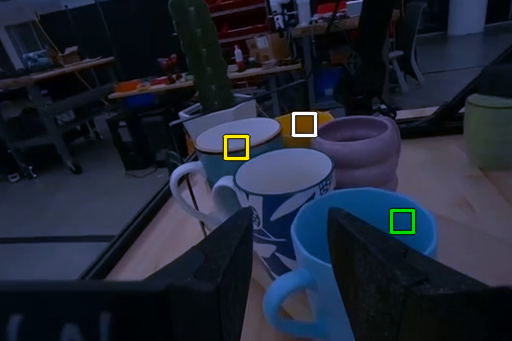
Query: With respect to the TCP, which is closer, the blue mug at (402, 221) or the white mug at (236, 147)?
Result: It's the blue mug that's closer.
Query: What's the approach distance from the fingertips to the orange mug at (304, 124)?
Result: 28.3 cm forward.
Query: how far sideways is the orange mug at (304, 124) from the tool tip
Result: 3.5 cm right to line up with the orange mug at (304, 124).
